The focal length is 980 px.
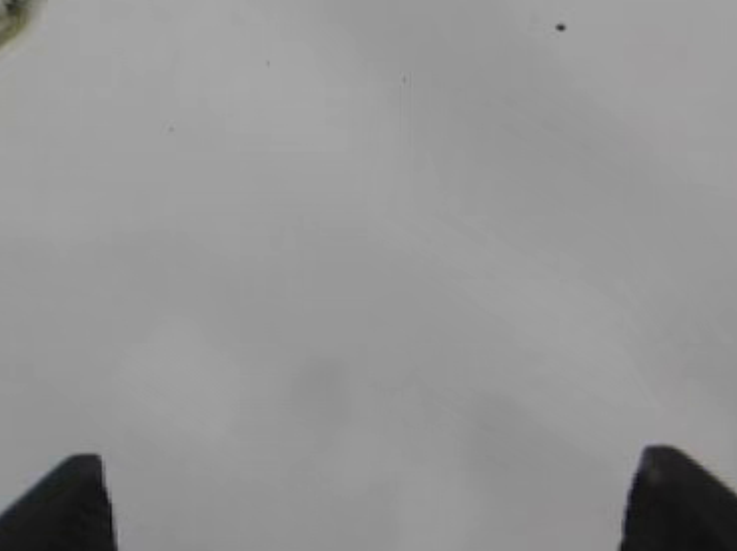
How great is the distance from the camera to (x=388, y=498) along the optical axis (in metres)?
0.27

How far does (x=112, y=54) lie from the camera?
249mm

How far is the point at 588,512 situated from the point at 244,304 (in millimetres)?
108

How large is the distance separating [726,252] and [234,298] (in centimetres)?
12.7

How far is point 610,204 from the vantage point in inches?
9.76

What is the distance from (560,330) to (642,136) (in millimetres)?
53

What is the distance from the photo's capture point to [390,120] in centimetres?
24.7

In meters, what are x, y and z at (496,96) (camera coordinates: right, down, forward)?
(0.032, -0.045, 0.244)

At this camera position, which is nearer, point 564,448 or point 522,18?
point 522,18

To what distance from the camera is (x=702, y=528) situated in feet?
0.31

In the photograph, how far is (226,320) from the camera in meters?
0.26

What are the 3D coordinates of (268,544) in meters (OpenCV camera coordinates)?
(-0.028, 0.075, 0.274)

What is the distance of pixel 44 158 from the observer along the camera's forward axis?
25.5cm

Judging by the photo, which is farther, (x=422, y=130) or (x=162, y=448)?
(x=162, y=448)

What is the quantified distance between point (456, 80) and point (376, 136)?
2.4 cm

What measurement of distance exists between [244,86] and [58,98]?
4.8cm

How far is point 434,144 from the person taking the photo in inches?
9.76

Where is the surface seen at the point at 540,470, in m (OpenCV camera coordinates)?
(0.046, 0.052, 0.264)

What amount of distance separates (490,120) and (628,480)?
0.10 meters

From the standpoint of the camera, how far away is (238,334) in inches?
10.31
